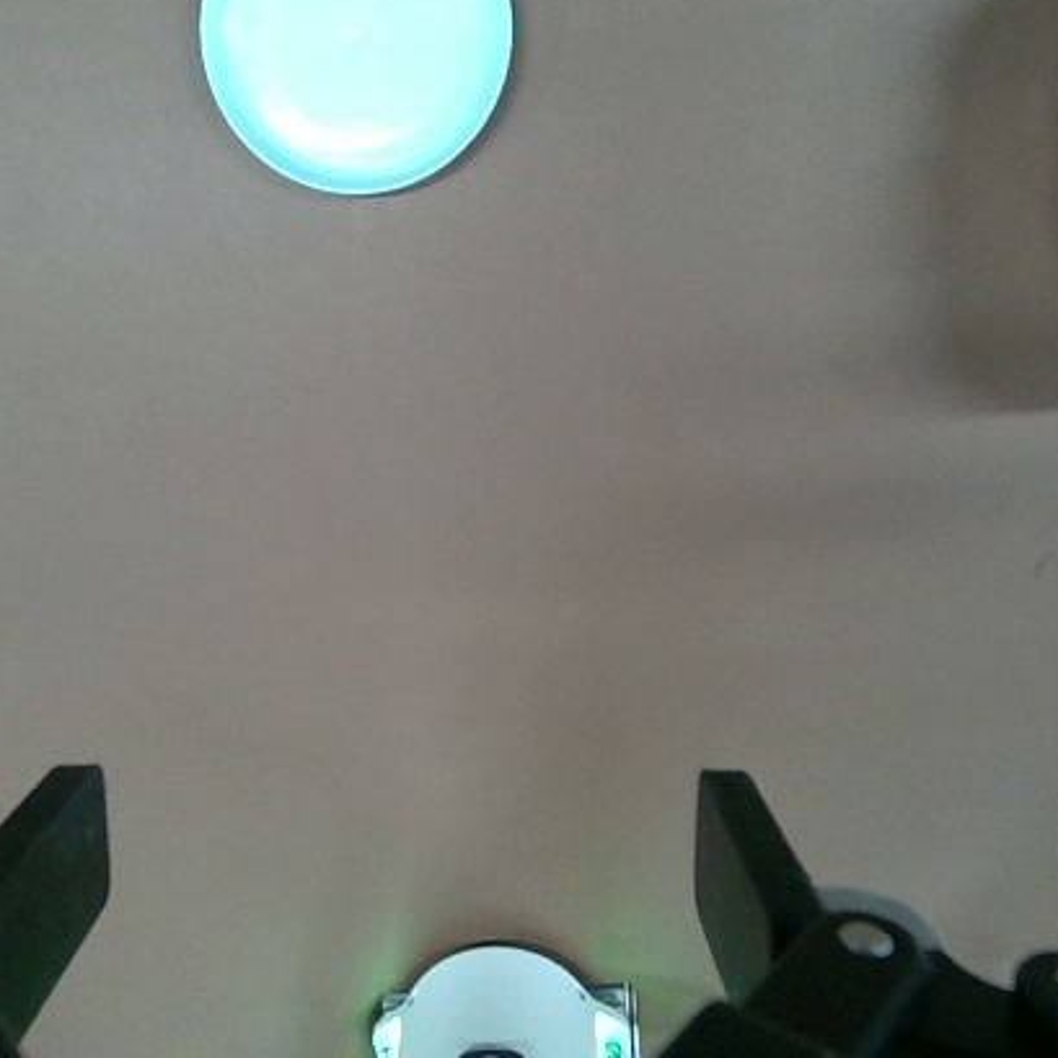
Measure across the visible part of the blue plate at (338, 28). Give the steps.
True span ≈ 18.4 cm
Endpoints: (200, 28), (510, 28)
Span in pixels = 510 - 200 = 310 px
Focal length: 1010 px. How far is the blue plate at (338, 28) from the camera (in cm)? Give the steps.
Depth = focal length * true span / span in pixels = 1010 * 18.4 / 310 = 59.9 cm
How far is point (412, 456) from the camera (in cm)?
65.7
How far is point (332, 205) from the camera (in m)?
0.626
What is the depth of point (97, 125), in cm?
62.4
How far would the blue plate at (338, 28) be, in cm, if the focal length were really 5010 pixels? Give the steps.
Depth = focal length * true span / span in pixels = 5010 * 18.4 / 310 = 297.4 cm
